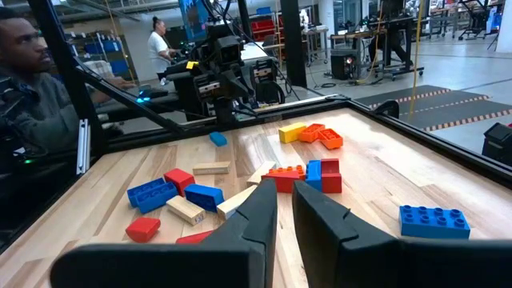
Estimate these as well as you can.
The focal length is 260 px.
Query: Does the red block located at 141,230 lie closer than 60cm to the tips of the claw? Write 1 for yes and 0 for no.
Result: 1
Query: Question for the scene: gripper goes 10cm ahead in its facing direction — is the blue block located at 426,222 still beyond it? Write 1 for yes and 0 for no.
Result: 1
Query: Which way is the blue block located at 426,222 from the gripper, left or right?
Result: right
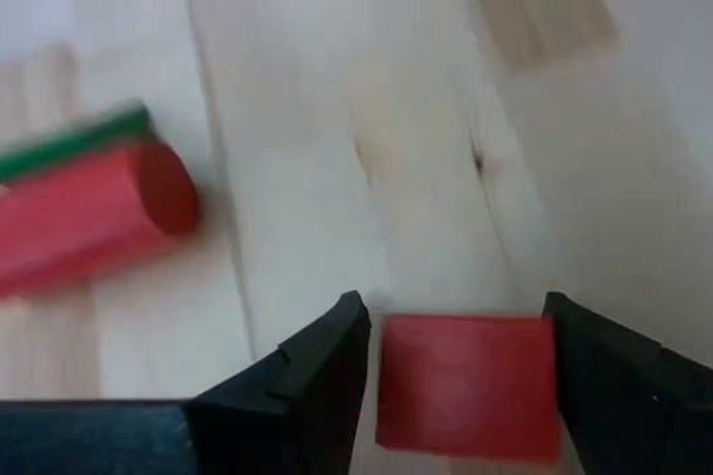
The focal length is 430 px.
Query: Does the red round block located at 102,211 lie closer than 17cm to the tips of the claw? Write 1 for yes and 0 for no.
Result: 1
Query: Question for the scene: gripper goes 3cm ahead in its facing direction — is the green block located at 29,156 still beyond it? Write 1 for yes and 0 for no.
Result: 0
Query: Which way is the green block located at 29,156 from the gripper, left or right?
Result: left
